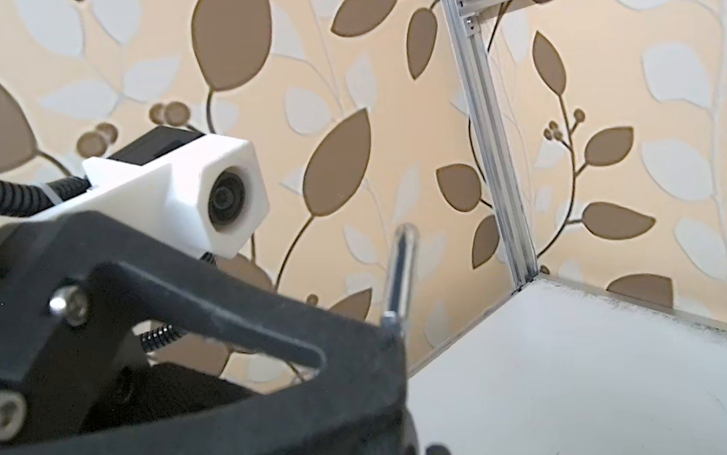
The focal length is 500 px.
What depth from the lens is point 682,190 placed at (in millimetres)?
570

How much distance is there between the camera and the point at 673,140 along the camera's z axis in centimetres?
55.3

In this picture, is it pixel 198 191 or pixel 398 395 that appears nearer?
pixel 398 395

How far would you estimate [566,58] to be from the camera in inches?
24.54

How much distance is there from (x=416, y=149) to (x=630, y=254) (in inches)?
12.74

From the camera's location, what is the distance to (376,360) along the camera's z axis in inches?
3.68

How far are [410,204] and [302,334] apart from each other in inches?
25.81

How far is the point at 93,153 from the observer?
1.757ft

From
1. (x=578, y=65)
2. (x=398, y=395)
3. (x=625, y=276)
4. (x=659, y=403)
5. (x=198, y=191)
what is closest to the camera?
(x=398, y=395)

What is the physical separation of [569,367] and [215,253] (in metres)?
0.54

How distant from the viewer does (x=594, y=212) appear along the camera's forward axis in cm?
69.1

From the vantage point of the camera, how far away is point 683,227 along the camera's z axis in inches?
23.22

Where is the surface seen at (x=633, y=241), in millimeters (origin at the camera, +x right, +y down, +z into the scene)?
(360, 16, 658)

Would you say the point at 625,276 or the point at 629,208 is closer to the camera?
the point at 629,208

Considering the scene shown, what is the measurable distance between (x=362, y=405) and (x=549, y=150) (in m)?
0.70

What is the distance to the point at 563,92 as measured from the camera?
0.65 m

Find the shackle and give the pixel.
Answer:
(399, 272)

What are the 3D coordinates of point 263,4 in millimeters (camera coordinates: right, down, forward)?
(-121, -259, 603)
